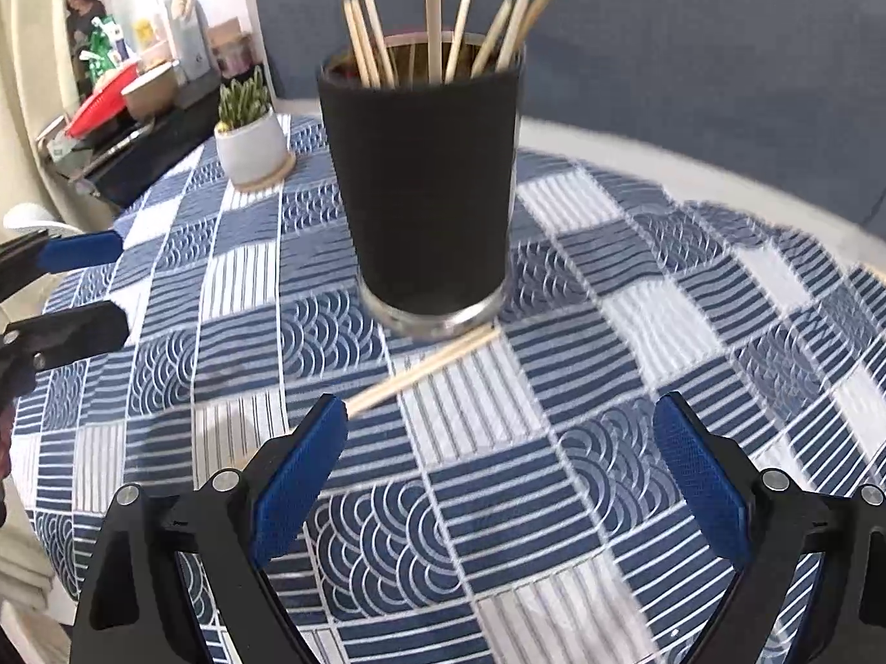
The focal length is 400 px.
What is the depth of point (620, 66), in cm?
37.0
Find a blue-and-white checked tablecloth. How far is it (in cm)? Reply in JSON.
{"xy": [723, 375], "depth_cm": 24.0}
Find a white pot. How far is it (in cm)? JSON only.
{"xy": [250, 143], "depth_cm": 33.0}
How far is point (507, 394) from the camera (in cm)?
23.3
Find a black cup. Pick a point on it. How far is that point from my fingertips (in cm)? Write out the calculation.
Where the fingertips would meet: pixel (497, 398), depth ≈ 12.9 cm
Black cup: pixel (425, 194), depth ≈ 18.6 cm
Ahead = object depth - fingertip depth = 18.6 - 12.9 = 5.7 cm
Right of the fingertips ≈ -3.4 cm
Down from the fingertips ≈ -8.2 cm
Straight-line distance = √(ahead² + right² + down²) = √(5.7² + (-3.4)² + (-8.2)²) = 10.5 cm
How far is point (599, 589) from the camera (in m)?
0.155
